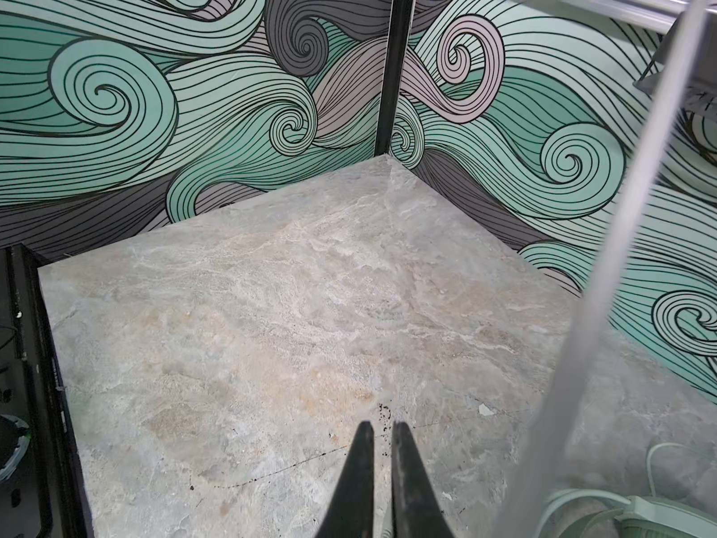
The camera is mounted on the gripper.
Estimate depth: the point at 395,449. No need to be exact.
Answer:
0.08 meters from the camera.
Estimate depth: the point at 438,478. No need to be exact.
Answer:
0.35 meters from the camera.
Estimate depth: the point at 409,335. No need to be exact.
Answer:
0.47 meters from the camera.
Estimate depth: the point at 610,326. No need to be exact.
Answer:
0.51 meters from the camera.
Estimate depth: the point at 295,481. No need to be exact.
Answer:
0.34 meters from the camera.
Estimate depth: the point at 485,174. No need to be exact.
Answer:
0.64 meters from the camera.
